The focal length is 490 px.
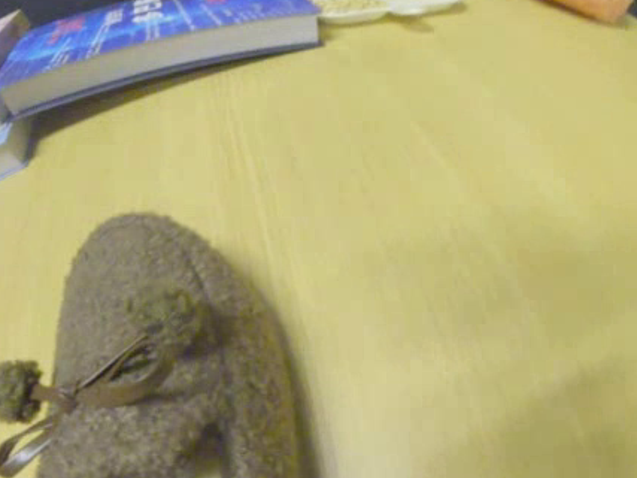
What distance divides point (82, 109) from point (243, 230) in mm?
244

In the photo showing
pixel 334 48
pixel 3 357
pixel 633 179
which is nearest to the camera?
pixel 3 357

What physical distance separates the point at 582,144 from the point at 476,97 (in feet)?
0.264

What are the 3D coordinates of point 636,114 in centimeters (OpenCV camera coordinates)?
(23.5, -12.3, 30.2)

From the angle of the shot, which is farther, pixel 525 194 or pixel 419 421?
pixel 525 194

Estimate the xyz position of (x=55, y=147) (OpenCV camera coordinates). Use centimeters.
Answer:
(-20.9, -9.7, 35.8)

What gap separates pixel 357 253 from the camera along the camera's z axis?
23.4 centimetres

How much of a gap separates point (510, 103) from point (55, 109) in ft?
1.228

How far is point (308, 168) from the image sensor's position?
28.5cm

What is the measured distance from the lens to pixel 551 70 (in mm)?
343

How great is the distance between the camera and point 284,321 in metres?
0.212

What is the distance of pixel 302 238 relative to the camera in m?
0.246

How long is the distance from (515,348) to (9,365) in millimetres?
193

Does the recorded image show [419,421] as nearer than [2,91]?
Yes

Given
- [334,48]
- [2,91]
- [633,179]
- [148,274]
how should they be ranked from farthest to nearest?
[334,48]
[2,91]
[633,179]
[148,274]

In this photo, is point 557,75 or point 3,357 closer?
point 3,357

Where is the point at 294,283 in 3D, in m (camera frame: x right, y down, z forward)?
(-0.011, 0.023, 0.227)

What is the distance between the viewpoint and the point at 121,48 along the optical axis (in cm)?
33.6

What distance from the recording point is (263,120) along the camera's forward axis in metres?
0.327

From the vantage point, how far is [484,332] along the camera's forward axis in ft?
0.640

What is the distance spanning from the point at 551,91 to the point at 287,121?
0.194 m

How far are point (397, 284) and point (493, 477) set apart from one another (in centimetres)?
10.4

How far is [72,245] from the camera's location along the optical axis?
276 millimetres
